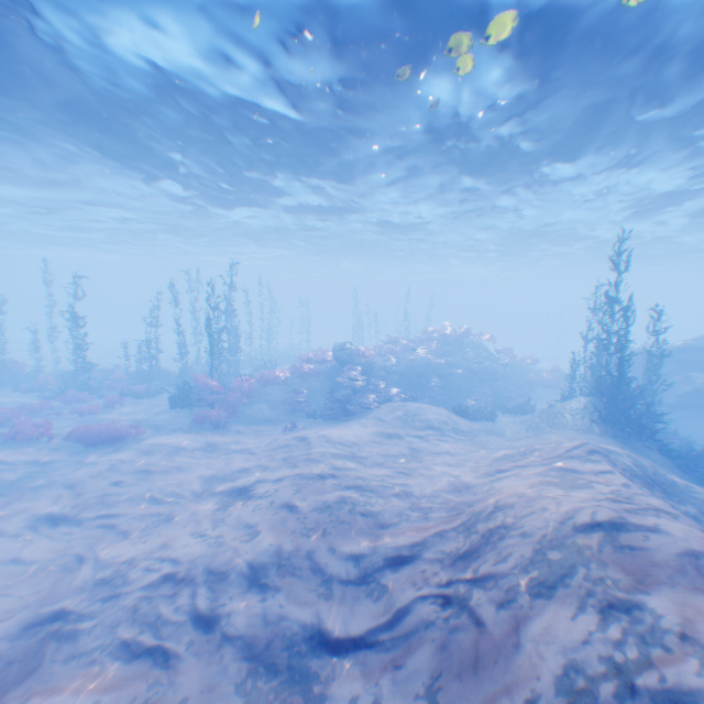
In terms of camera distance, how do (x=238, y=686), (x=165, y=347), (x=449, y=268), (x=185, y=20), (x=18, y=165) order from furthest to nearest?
1. (x=449, y=268)
2. (x=165, y=347)
3. (x=18, y=165)
4. (x=185, y=20)
5. (x=238, y=686)

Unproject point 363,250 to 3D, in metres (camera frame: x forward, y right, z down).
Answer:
(42.22, 1.39, -12.20)

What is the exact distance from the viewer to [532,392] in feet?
80.1

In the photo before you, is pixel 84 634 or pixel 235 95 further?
pixel 235 95

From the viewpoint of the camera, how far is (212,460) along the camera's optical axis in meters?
12.5

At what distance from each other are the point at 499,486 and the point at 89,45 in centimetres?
1553

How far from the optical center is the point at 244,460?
12.2 meters

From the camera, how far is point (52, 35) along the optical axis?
370 inches

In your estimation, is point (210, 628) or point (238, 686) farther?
point (210, 628)

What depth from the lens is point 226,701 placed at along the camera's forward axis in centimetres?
450

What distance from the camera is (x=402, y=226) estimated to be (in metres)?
29.5

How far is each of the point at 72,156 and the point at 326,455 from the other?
19.3m

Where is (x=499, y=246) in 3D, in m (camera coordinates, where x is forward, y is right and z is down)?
(37.53, 15.77, -11.20)

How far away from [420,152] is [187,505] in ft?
53.3

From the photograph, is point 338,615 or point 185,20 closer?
point 338,615

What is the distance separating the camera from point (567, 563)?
4.12 m

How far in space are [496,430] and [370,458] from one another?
7512mm

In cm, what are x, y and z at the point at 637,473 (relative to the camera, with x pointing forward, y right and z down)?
(795, 645, 275)

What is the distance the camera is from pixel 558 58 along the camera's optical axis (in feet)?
31.8

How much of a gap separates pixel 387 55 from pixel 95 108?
10864 millimetres

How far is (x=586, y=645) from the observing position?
10.9 feet

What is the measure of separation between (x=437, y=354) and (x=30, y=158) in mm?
25484

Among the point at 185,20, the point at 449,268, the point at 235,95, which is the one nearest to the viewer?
the point at 185,20
